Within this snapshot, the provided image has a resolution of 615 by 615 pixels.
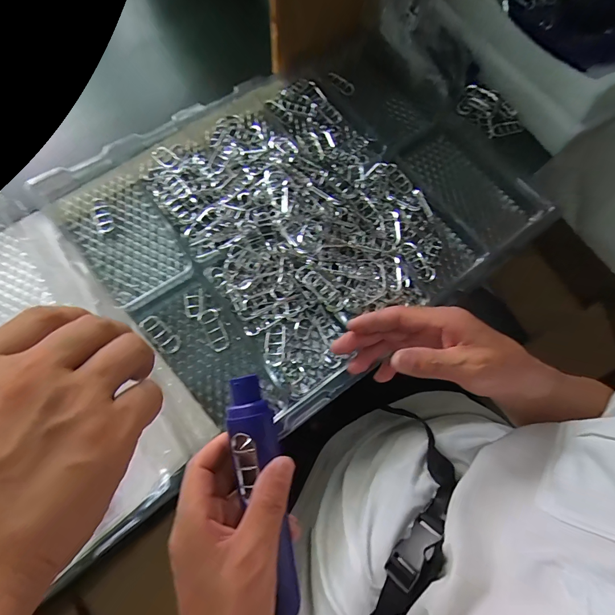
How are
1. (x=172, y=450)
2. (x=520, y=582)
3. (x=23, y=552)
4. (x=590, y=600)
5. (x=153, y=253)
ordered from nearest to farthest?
(x=23, y=552), (x=590, y=600), (x=520, y=582), (x=172, y=450), (x=153, y=253)

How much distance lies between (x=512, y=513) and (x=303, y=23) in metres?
0.808

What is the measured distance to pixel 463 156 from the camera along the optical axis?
0.473m

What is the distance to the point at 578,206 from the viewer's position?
30.86 inches

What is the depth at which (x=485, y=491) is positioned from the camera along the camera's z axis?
0.287 metres

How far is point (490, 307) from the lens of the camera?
864mm

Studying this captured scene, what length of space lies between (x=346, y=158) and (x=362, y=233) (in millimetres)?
125

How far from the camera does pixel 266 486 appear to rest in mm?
226

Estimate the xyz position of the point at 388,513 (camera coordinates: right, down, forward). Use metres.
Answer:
(0.082, 0.207, 0.331)

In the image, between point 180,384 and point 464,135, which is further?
point 464,135

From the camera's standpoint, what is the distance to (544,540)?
23.9 centimetres

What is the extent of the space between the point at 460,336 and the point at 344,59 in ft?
1.906

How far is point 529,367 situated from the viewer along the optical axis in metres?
0.279

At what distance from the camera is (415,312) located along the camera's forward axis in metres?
0.284

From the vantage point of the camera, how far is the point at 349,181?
432 millimetres

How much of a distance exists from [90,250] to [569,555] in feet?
1.791

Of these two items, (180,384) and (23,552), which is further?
(180,384)

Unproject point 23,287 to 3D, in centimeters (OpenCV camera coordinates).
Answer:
(-34.2, -2.4, 39.5)

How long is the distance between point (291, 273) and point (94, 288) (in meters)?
0.236

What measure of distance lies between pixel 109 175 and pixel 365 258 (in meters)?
0.368

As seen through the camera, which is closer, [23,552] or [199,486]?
[23,552]

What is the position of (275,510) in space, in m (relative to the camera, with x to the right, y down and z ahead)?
(-0.022, 0.136, 0.221)

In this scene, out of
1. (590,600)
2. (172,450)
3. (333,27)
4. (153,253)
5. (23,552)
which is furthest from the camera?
(333,27)
